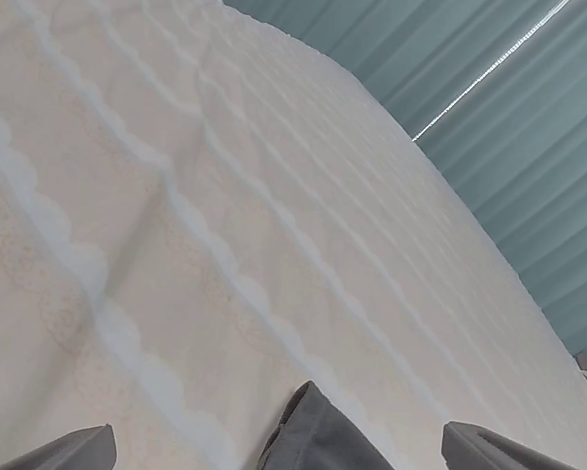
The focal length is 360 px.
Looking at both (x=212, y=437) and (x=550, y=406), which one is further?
(x=550, y=406)

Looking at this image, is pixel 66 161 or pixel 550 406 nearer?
pixel 66 161

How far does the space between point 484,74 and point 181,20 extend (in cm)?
141.1

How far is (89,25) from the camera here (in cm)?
24.2

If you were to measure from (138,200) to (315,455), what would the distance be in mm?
143

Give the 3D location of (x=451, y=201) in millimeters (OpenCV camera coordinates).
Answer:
(456, -99, 992)

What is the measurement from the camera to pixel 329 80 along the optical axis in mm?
821

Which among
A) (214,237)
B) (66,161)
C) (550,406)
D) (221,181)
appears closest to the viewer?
(66,161)

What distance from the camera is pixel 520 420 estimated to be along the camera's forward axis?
1.191 feet

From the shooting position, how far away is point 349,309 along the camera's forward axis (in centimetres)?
24.9

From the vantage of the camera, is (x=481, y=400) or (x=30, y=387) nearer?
(x=30, y=387)

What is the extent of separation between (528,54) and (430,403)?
5.200ft

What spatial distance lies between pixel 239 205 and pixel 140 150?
0.072 m

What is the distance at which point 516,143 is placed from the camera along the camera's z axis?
53.85 inches

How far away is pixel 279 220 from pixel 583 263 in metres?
1.713

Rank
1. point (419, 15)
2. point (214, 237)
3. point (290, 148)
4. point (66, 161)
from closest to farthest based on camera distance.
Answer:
1. point (66, 161)
2. point (214, 237)
3. point (290, 148)
4. point (419, 15)

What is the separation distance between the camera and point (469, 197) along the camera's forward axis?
4.961ft

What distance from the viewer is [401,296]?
1.060 ft

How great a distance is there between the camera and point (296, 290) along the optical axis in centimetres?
22.0

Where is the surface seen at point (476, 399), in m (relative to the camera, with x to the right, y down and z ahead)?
(0.182, 0.159, 0.309)

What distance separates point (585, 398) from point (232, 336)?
1296 millimetres

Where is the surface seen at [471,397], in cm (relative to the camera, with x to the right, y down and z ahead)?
(17.2, 15.3, 30.3)

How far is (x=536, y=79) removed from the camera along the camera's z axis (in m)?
1.260
